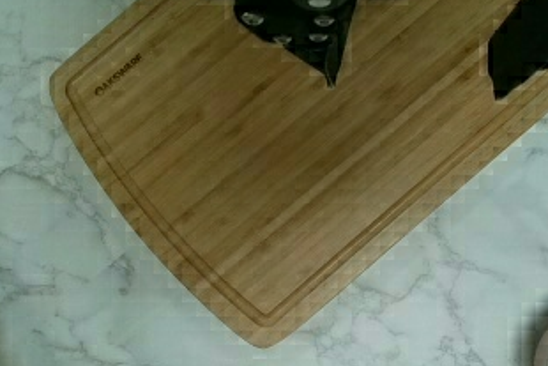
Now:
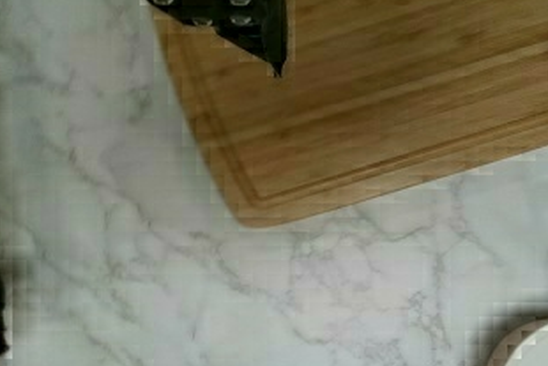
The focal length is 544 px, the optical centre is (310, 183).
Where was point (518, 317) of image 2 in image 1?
[542, 319]
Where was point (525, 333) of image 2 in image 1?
out of view
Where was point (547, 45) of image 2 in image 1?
[456, 70]
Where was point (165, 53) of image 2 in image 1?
[128, 221]
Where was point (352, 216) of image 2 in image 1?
[355, 293]
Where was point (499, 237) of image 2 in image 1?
[493, 255]
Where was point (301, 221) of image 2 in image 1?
[312, 318]
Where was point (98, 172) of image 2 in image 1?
[110, 353]
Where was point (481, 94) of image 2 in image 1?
[420, 137]
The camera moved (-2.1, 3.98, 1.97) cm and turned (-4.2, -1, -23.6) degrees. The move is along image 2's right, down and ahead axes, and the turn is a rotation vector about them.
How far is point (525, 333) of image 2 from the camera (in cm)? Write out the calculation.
Same point in image 1: out of view, so can't triangulate
Estimated depth ≈ 37.8 cm
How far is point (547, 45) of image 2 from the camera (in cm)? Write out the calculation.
Same point in image 1: (456, 70)
Lens distortion: small
With the camera's turn undone = (456, 70) rotated by (4.2, 1, 23.6) degrees = (510, 100)
Parallax in y = 100 − 45 = 55 px
Pixels from centre = 100 − 183 = -83 px
Depth = (focal length × move down − pixels from centre × move ahead) / parallax = (544 × 3.98 − (-83) × 1.97) / 55 = (2165.12 − (-163.51)) / 55 = 2328.63 / 55 = 42.3 cm
